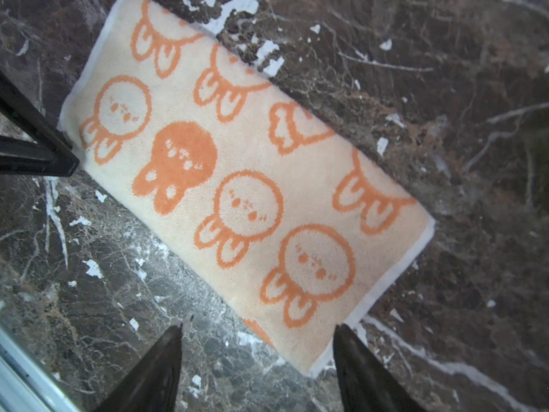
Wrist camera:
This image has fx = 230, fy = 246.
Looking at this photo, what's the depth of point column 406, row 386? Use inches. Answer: 6.6 in
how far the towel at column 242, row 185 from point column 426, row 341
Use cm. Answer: 16.1 cm
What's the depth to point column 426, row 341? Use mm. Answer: 167 mm
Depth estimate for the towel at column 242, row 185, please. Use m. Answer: 0.162 m
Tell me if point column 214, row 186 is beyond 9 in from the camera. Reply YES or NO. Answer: NO
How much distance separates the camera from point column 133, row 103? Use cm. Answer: 16.6 cm
